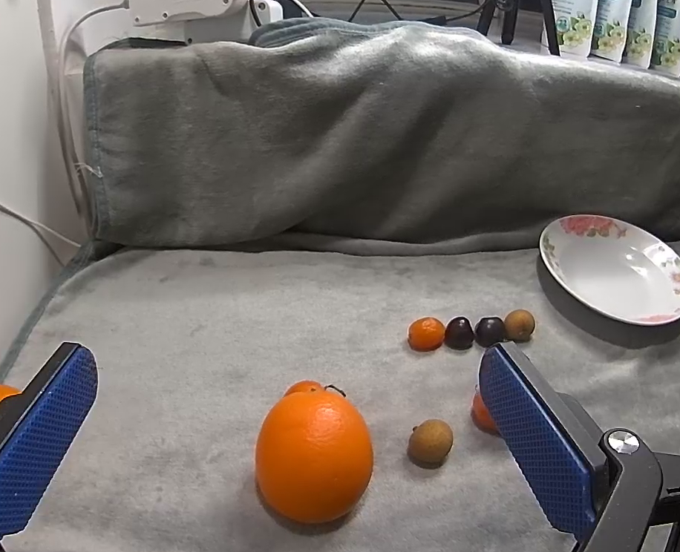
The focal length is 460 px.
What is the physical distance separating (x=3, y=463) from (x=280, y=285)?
1.131 ft

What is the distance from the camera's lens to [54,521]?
206 millimetres

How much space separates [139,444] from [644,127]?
0.548 meters

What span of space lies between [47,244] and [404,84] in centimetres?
37.0

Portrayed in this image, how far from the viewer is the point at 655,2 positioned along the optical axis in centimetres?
45.0

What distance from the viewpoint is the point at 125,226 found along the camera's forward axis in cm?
39.8

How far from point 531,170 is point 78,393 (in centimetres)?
42.9

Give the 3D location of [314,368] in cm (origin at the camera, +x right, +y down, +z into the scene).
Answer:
(-1.8, 6.9, 33.4)

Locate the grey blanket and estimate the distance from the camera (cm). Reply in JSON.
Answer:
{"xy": [223, 314], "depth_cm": 37.1}

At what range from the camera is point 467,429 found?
11.47 inches

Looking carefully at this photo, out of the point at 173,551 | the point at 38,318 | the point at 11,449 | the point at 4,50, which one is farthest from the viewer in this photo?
the point at 38,318

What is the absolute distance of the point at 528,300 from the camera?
39.7cm

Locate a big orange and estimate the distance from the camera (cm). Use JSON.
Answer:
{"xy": [313, 459], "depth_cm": 21.4}

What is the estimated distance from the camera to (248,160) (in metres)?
0.394

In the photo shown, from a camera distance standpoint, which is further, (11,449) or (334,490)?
(334,490)

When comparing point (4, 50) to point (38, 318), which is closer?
point (4, 50)

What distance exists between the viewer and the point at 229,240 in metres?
0.434

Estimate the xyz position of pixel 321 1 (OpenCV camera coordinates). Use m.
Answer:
(-0.034, -0.684, 0.992)

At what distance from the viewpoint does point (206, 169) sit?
399 millimetres
